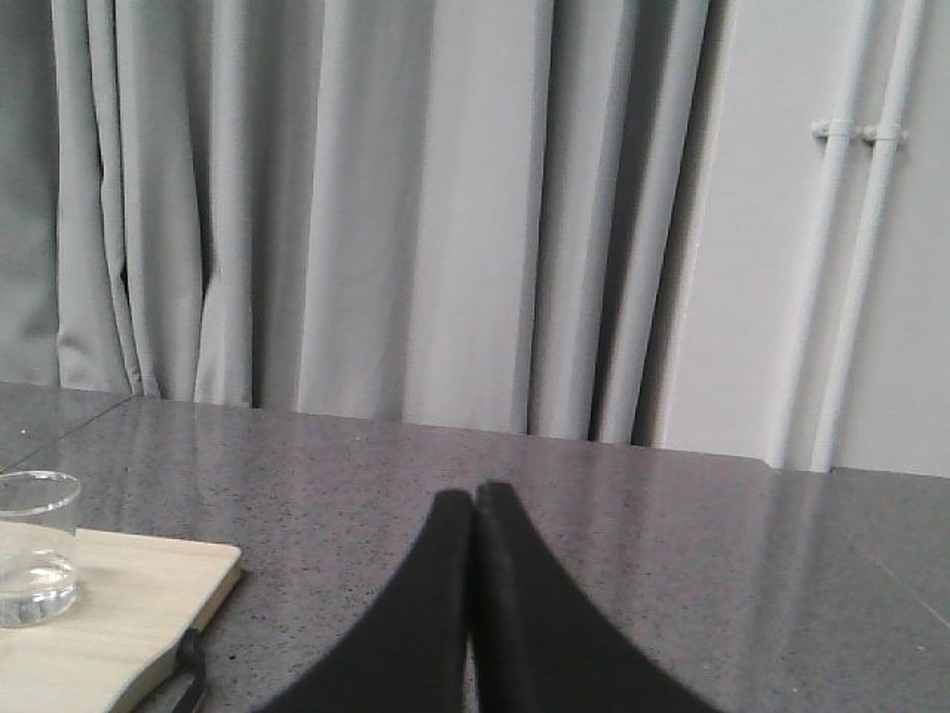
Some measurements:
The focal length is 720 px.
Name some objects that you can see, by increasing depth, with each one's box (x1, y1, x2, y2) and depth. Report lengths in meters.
1. clear glass cup: [0, 471, 82, 628]; 0.345 m
2. wooden cutting board: [0, 529, 240, 713]; 0.347 m
3. white pipe: [764, 0, 874, 468]; 0.718 m
4. white pipe: [810, 0, 925, 471]; 0.719 m
5. gray curtain: [0, 0, 707, 441]; 0.777 m

